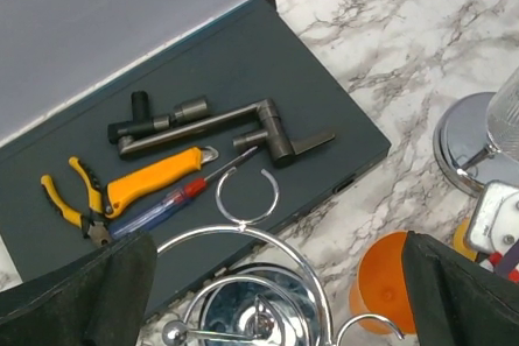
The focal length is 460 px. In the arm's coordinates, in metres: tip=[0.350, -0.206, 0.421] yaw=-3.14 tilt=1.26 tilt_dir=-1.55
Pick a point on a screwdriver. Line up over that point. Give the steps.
Screwdriver: pixel (179, 198)
Spot straight below the gripper: (305, 333)
Offset right in the picture ~ -0.142 m
Offset up in the picture ~ 0.142 m
Picture right, in the arm's axes = (cos(yaw), sin(yaw)) = (cos(-3.14), sin(-3.14)) = (-1.000, -0.002)
Picture up, in the arm's axes = (-sin(yaw), cos(yaw)) = (0.002, -1.000)
Move = offset right * picture right + offset up * picture up = -0.142 * (-1.000, -0.002) + 0.142 * (0.002, -1.000) = (0.142, -0.142) m
Target = tip + move = (0.350, -0.206) + (0.142, -0.142) = (0.492, -0.348) m
Length of the move = sqrt(0.142**2 + (-0.142)**2) = 0.201 m
Lined up to begin with (within 0.02 m)? 0.201 >= 0.02, so no
